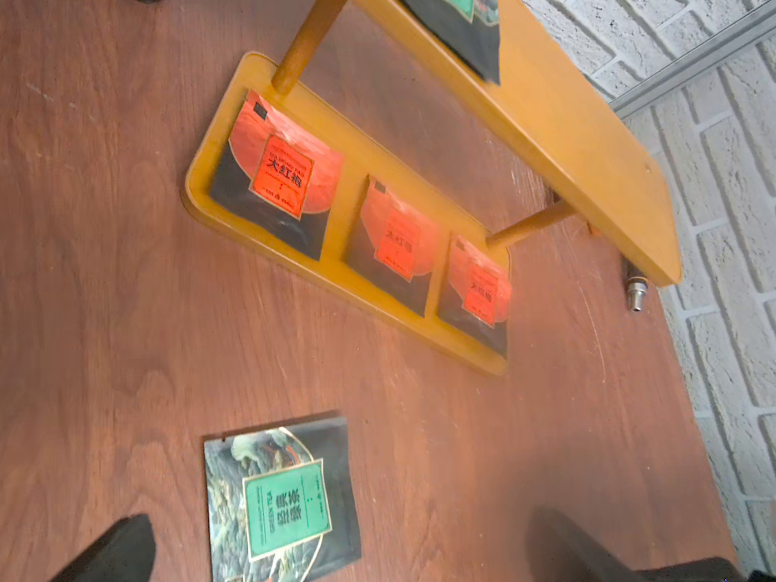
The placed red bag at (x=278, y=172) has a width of 8 centimeters.
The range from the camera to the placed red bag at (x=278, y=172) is 27 centimeters.
